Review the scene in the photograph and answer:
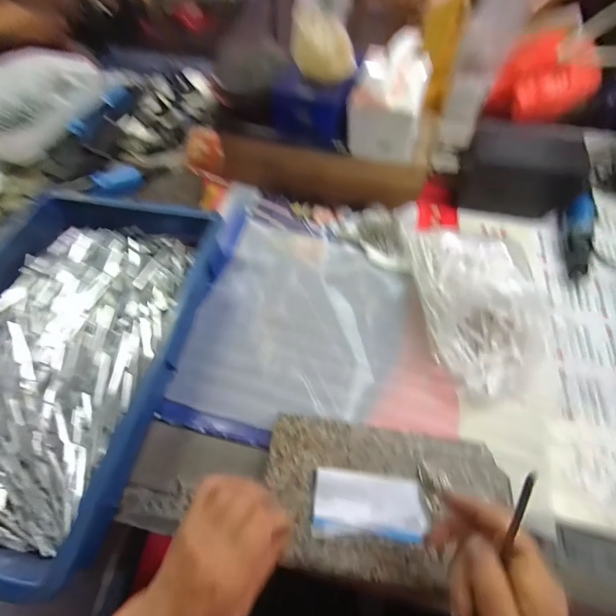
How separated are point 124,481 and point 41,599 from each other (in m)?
0.103

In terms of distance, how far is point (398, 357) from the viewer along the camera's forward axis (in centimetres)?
42.6

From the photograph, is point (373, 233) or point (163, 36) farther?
point (163, 36)

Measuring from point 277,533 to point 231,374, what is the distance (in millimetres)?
220

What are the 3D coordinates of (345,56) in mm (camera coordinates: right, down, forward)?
(47, -315, 417)

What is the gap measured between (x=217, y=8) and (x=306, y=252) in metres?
1.412

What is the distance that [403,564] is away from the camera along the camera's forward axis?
0.301 meters

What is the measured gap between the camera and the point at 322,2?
1.255 ft

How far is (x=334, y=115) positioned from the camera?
1.448 ft

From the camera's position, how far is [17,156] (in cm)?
60.0

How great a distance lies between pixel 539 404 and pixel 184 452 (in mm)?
421

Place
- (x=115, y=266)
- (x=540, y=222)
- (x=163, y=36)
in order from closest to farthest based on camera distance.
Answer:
(x=115, y=266) < (x=540, y=222) < (x=163, y=36)

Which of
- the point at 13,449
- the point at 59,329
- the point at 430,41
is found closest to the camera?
the point at 13,449

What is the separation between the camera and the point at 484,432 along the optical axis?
15.01 inches

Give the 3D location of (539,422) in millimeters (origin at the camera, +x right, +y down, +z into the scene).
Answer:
(271, 134, 392)

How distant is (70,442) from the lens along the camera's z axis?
35.9cm

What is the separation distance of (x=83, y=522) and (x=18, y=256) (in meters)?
0.378

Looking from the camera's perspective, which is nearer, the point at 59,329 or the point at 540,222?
the point at 59,329

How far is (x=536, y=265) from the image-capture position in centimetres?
51.5

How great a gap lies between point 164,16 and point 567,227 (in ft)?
5.391

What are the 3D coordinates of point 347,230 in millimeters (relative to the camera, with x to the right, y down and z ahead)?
(65, -127, 545)

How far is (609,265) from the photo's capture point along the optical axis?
1.691ft

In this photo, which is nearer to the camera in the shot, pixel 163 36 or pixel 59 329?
pixel 59 329
